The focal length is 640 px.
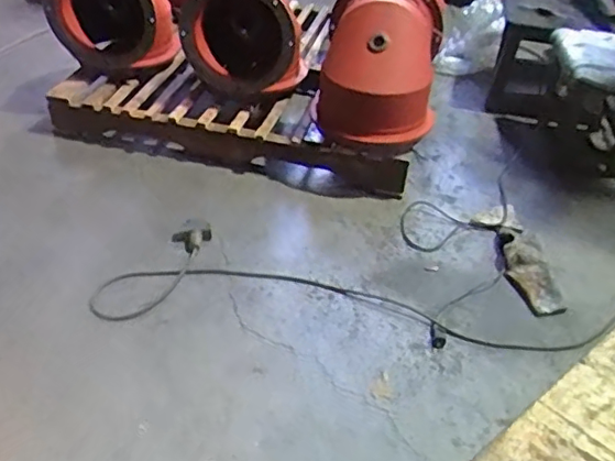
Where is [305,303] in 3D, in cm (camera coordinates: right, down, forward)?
(-0.5, 16.7, 145.4)

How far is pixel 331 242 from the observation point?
160.5cm

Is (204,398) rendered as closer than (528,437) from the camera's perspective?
No

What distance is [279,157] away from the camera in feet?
5.95

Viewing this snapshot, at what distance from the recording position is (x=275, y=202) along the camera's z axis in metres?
1.72

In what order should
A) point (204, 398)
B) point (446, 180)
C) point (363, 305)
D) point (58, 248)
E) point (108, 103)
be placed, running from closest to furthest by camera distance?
point (204, 398) → point (363, 305) → point (58, 248) → point (446, 180) → point (108, 103)

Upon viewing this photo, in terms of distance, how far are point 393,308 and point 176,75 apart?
1228 millimetres

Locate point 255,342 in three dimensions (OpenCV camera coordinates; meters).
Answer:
(-0.112, 0.243, 1.370)

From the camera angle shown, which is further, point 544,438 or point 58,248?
point 58,248

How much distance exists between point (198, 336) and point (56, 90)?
114.9cm

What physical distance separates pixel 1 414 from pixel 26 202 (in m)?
0.73

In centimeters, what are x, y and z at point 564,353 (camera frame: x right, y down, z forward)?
(51.6, 24.7, 127.6)

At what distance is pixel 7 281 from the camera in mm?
1451

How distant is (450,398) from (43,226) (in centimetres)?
110.8

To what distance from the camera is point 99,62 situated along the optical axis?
213.4cm

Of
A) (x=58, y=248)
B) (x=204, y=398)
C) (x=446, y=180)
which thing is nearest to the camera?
(x=204, y=398)

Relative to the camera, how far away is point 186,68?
2195mm

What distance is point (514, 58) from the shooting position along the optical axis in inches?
78.77

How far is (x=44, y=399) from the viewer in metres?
1.22

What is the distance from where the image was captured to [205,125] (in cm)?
192.3

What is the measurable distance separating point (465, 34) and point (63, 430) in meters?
1.70

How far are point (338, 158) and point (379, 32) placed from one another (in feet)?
1.12

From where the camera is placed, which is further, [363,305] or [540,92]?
[540,92]
